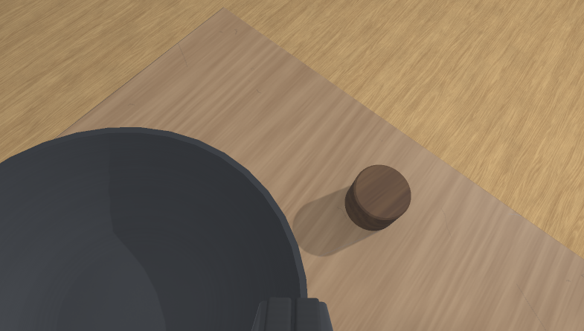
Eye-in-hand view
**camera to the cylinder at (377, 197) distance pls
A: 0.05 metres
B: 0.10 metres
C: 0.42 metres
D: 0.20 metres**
D

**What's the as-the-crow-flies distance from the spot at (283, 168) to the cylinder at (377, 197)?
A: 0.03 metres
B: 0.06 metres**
B

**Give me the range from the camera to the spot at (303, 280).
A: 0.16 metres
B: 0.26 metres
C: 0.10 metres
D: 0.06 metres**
A

